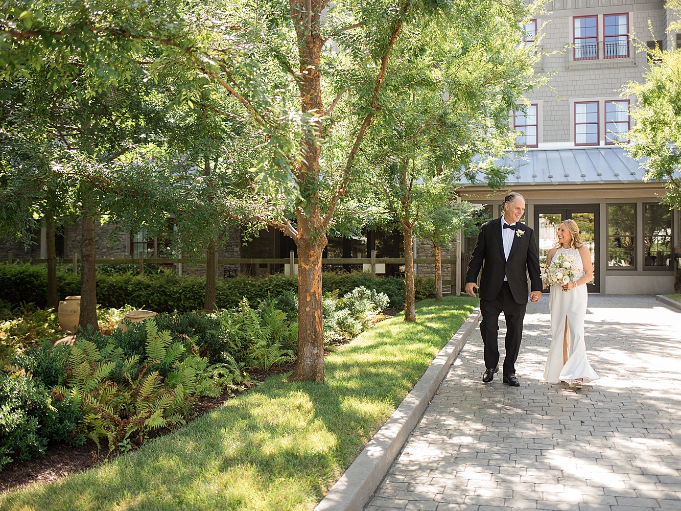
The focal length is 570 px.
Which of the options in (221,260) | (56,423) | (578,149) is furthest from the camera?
(578,149)

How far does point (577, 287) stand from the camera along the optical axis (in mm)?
6798

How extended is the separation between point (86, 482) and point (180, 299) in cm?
1085

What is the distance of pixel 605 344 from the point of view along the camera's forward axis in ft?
32.0

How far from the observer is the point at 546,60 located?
22.9 m

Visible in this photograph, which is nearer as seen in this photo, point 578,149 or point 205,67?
point 205,67

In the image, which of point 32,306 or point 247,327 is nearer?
point 247,327

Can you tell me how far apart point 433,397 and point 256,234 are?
308 centimetres

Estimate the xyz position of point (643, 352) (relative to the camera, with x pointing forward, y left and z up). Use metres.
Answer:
(8.93, -4.70, -1.51)

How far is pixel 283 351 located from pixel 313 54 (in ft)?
12.3

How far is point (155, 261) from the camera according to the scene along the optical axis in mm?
16734

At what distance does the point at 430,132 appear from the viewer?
22.7ft

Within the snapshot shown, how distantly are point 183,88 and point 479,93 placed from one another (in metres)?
5.60

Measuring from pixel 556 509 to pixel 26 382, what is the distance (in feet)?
13.3

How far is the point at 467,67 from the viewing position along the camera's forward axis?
394 inches

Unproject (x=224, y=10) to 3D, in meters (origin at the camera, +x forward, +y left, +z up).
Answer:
(5.04, 1.02, 2.15)

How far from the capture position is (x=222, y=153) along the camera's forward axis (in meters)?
7.43

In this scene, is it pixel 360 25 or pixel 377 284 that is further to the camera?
pixel 377 284

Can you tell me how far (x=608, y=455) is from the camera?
176 inches

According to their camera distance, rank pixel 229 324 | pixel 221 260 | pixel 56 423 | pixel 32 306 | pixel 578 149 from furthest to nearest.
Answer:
pixel 578 149 → pixel 221 260 → pixel 32 306 → pixel 229 324 → pixel 56 423

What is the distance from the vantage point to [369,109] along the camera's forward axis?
593cm

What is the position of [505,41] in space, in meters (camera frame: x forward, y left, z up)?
(11.84, -3.38, 4.40)

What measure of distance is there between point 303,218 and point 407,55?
2.19 metres
